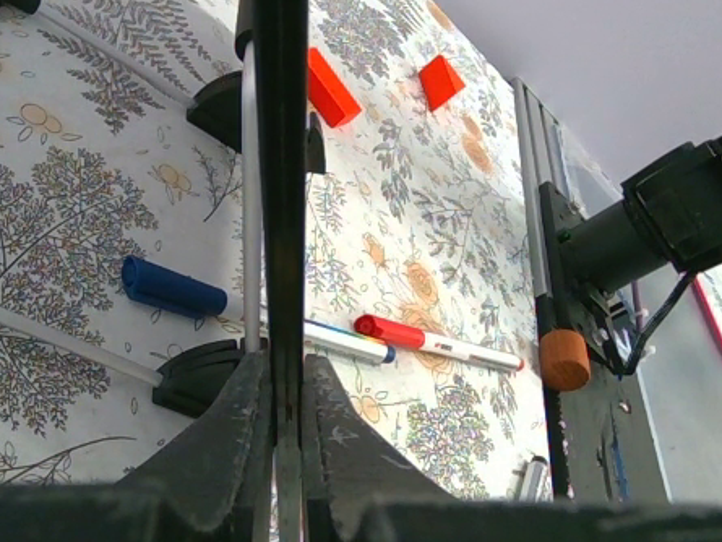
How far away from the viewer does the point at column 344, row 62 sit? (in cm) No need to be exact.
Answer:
49 cm
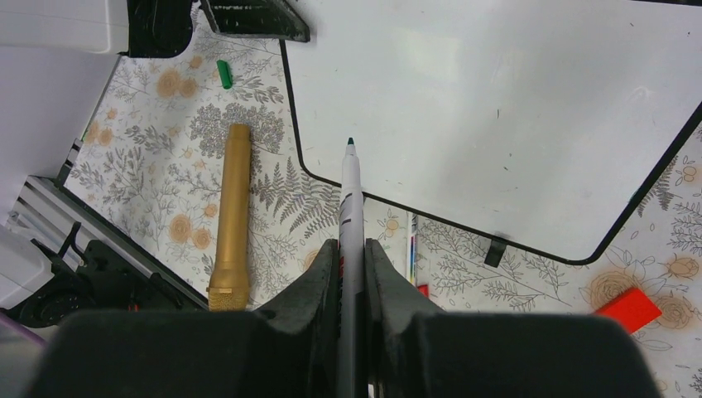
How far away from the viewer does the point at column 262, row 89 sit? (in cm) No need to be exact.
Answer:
47 cm
